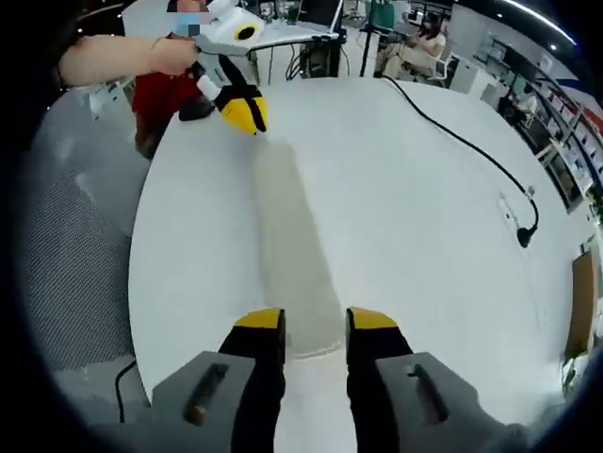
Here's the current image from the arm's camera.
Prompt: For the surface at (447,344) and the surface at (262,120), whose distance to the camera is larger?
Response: surface at (262,120)

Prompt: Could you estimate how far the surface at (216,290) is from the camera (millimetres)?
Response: 175

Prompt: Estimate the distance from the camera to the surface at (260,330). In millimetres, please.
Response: 81

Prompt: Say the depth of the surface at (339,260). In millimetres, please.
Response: 193

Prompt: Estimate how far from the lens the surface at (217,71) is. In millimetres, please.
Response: 168

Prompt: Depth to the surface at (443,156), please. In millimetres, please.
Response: 279

